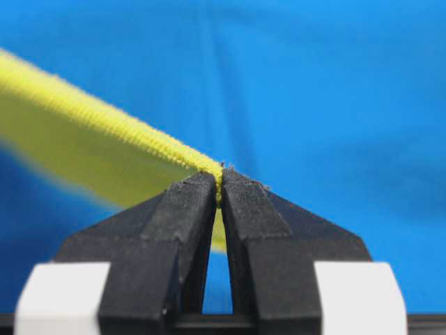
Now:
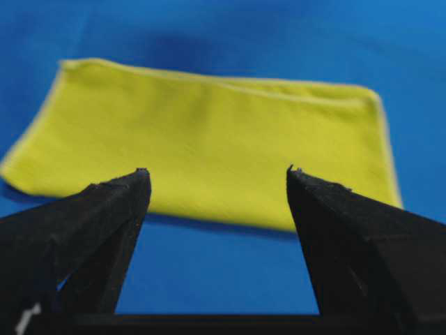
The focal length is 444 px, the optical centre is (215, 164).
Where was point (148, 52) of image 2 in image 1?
out of view
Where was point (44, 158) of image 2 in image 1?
out of view
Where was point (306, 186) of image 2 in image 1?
on the gripper
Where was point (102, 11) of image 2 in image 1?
out of view
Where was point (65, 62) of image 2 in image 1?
out of view
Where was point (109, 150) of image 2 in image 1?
out of view
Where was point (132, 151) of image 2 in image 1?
out of view
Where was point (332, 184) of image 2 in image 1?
on the gripper
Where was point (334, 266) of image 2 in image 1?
on the gripper
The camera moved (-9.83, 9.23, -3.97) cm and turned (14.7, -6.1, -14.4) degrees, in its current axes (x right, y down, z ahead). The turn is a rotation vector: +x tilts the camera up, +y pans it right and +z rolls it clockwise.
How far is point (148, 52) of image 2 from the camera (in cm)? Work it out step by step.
Match in image 1: out of view, so can't triangulate
Depth by eye ≈ 41.7 cm
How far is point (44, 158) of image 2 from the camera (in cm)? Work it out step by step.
Match in image 1: out of view, so can't triangulate
Depth by eye ≈ 34.4 cm
